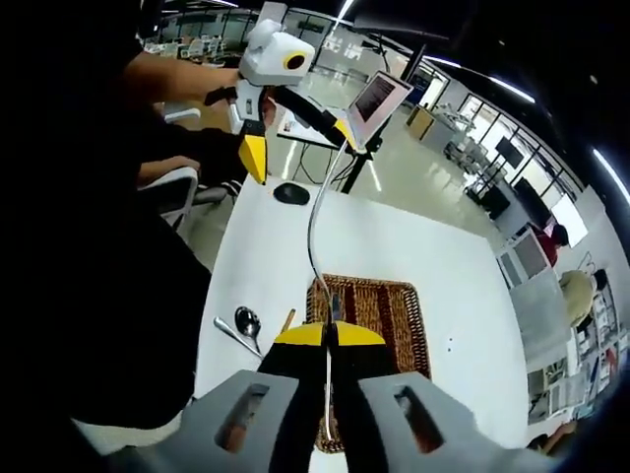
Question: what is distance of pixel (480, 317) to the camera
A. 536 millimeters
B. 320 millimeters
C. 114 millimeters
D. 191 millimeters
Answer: A

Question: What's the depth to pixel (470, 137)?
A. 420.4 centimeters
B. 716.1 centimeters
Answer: A

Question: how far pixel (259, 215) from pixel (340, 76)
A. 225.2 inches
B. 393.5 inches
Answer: A

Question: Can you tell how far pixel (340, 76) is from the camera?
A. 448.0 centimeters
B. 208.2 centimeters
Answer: A

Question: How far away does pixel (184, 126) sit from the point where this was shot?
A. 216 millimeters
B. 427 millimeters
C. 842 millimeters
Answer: C

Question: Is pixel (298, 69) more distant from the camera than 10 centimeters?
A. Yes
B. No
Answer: A

